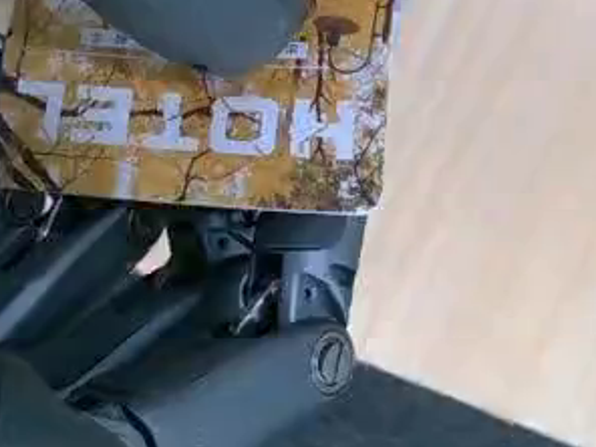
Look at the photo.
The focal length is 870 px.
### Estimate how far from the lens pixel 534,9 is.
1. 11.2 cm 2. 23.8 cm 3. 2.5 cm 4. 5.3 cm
2.

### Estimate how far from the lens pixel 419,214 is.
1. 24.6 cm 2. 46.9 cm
1.

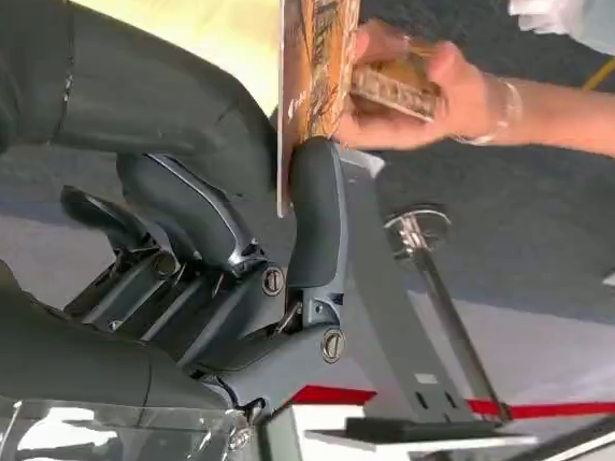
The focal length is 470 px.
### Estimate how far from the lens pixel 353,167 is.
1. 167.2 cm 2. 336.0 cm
1.

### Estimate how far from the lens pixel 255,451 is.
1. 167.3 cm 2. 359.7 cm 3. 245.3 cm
2.

